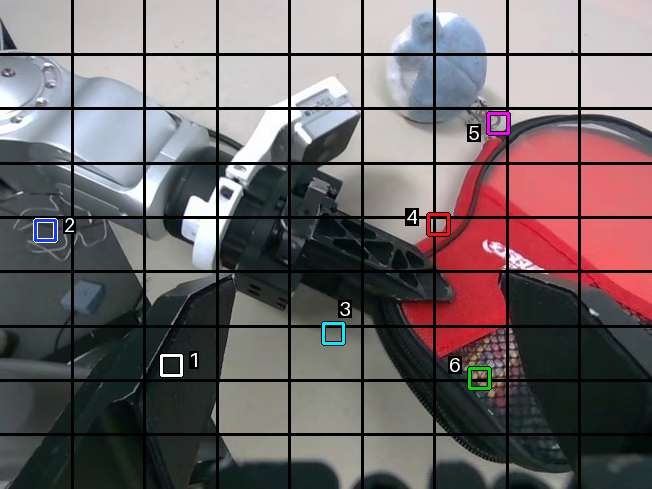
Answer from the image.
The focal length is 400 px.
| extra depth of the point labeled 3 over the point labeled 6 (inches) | 1.6 |
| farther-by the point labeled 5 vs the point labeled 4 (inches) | 1.6 |
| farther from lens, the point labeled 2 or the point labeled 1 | point labeled 2 |
